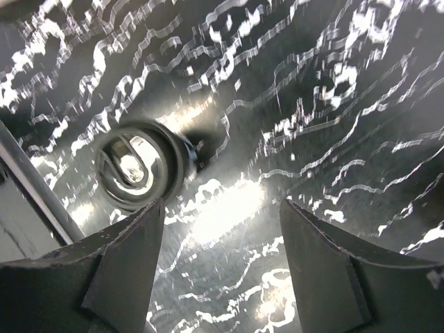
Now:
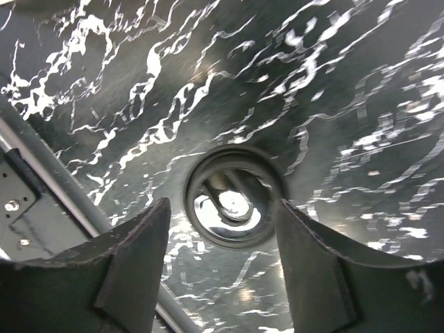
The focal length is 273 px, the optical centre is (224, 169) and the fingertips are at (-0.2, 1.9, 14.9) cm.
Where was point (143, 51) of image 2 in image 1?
[90, 48]
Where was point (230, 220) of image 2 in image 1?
[127, 183]
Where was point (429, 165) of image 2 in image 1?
[340, 150]
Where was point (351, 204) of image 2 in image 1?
[274, 187]
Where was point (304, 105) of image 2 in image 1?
[227, 94]
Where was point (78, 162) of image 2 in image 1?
[37, 149]
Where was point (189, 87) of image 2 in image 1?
[128, 78]
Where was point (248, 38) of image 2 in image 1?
[173, 34]
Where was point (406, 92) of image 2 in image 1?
[317, 79]
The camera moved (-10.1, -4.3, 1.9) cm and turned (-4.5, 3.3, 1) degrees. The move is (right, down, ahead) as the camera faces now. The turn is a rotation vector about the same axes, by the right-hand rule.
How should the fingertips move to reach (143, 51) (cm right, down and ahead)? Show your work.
Same point in image 1: (90, 48)
Lens distortion: small
With the camera's turn undone = (90, 48) rotated by (4.5, -3.3, -1) degrees = (62, 20)
Disparity in x = 62 - 143 = -81 px
Pixels from centre = 62 - 224 = -162 px
Depth = (focal length × move right - pixels from centre × move ahead) / disparity = (273 × (-10.1) - (-162) × 1.9) / (-81) = (-2757.3 - (-307.8)) / (-81) = -2449.5 / (-81) = 30.2 cm
Right of the camera ≈ -9.0 cm
Down from the camera ≈ -13.2 cm
From the fingertips = (right, down, depth) - fingertips = (-9.0, -13.2, 30.2) - (-0.2, 1.9, 14.9) = (-8.8, -15.1, 15.3) cm
Between the fingers? no
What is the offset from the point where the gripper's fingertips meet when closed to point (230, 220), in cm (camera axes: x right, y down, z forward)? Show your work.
Same point in image 1: (127, 183)
Lens distortion: small
With the camera's turn undone = (127, 183) rotated by (4.5, -3.3, -1) degrees = (109, 163)
Disparity in x = 109 - 230 = -121 px
Pixels from centre = 109 - 224 = -115 px
Depth = (focal length × move right - pixels from centre × move ahead) / disparity = (273 × (-10.1) - (-115) × 1.9) / (-121) = (-2757.3 - (-218.5)) / (-121) = -2538.8 / (-121) = 21.0 cm
Right of the camera = (x - centre x) × depth / focal length = (230 - 224) × 21.0 / 273 = 0.5 cm
Down from the camera = (y - centre y) × depth / focal length = (220 - 169) × 21.0 / 273 = 3.9 cm
From the fingertips = (right, down, depth) - fingertips = (0.5, 3.9, 21.0) - (-0.2, 1.9, 14.9) = (0.7, 2.0, 6.1) cm
Between the fingers? no
